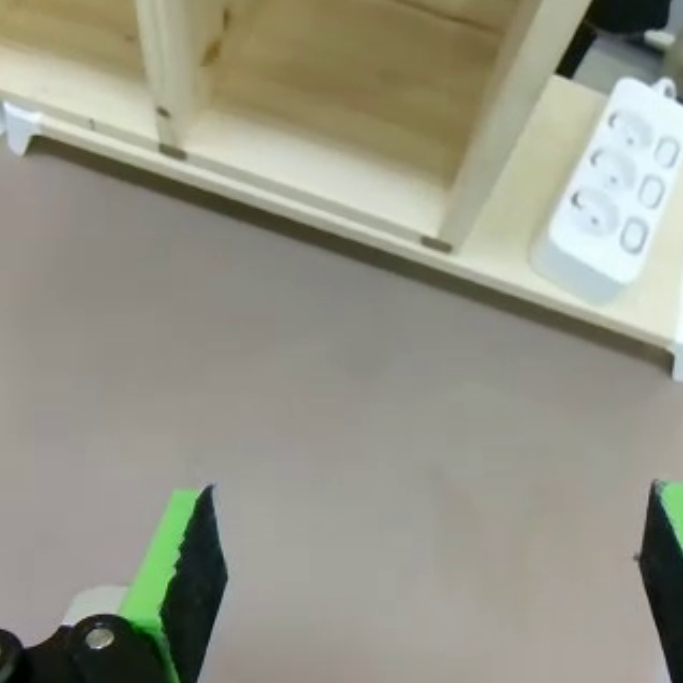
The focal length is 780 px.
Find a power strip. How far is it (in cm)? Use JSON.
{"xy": [617, 187], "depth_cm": 52.8}
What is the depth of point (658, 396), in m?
0.566
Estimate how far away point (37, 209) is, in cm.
53.6
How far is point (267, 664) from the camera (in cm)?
44.4
